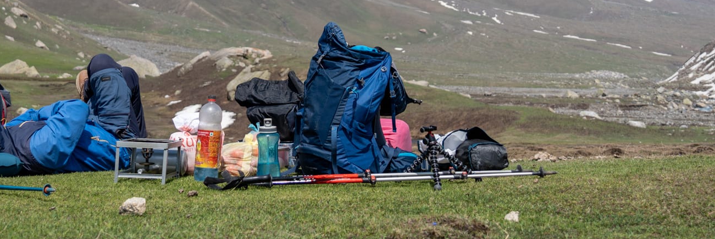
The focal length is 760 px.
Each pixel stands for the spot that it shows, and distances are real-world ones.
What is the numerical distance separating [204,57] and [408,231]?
3699cm

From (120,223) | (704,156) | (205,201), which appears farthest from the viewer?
(704,156)

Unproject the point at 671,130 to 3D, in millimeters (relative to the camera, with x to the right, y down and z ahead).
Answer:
(10839, 384, 27080)

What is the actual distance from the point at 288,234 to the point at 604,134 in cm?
2174

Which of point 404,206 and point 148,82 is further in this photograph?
point 148,82

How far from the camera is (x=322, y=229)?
713cm

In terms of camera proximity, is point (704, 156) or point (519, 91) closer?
point (704, 156)

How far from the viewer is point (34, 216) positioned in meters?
7.33

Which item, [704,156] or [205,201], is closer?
[205,201]

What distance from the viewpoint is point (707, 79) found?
7812cm

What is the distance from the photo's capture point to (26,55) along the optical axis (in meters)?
62.3

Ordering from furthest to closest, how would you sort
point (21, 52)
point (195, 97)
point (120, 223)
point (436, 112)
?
point (21, 52) > point (195, 97) > point (436, 112) > point (120, 223)

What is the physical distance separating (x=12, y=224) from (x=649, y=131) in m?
24.2

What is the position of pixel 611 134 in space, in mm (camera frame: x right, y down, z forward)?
(8566, 506, 26294)

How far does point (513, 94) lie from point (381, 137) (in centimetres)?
5491

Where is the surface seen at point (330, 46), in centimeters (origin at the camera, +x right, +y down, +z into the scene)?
(-38, -100, 1032)

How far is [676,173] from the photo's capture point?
938cm

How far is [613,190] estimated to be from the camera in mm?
8652

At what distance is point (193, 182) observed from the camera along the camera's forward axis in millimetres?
10188

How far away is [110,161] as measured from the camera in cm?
1194

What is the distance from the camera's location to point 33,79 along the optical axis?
46.9 m

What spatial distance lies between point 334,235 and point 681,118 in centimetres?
3282

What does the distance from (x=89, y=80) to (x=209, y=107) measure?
3839 millimetres
